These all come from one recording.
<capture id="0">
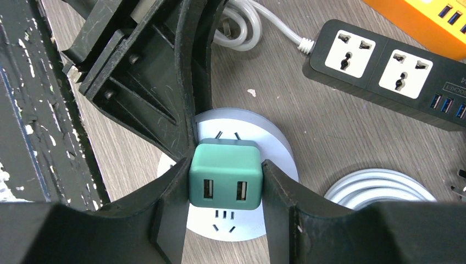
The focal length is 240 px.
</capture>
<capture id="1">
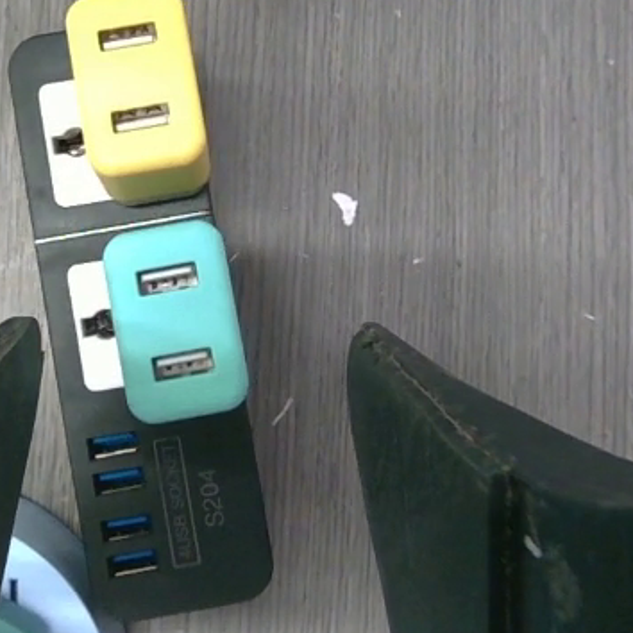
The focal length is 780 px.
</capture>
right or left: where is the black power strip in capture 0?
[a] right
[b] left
a

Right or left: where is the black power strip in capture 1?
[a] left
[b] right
a

